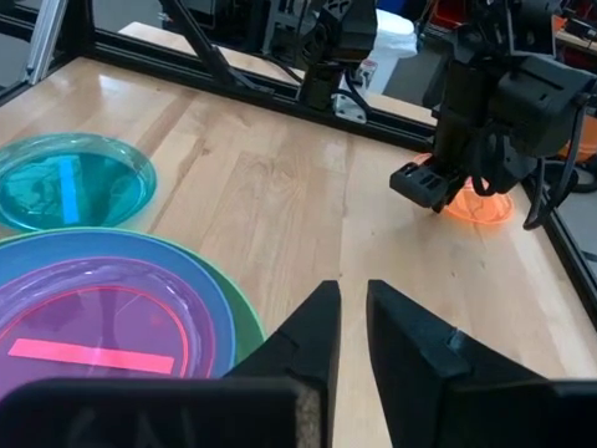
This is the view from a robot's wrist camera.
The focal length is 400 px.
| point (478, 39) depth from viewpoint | 36.3cm. |
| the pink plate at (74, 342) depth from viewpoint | 27.4cm. |
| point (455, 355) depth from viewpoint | 6.4cm. |
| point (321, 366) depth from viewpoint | 6.2cm. |
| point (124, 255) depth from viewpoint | 32.1cm. |
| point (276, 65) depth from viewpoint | 67.5cm. |
